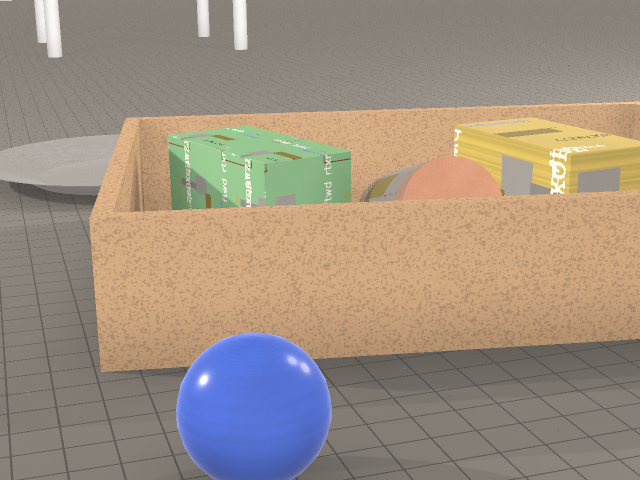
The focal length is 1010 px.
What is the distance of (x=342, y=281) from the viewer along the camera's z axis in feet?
1.58

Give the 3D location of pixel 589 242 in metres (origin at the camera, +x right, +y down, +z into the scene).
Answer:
(0.132, 0.001, 0.491)

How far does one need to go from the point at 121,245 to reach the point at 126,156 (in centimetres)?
14.8

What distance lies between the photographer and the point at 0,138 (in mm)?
1100

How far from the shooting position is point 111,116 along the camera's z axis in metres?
1.24

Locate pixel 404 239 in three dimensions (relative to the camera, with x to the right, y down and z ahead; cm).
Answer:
(4.0, 0.0, 47.9)

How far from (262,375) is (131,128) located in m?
0.39

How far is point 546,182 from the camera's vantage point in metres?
0.60

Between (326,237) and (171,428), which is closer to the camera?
(171,428)

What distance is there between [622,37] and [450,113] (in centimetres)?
167.2

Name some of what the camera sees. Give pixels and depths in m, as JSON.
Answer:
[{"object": "ball", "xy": [253, 409], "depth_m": 0.342}]

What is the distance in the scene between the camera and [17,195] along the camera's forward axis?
32.85 inches

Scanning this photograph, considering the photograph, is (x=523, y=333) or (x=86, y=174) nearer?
(x=523, y=333)

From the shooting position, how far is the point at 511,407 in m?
0.43

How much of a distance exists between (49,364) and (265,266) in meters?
0.12

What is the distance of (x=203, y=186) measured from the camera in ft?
2.13

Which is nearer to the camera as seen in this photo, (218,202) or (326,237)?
(326,237)

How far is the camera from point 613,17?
2978 mm
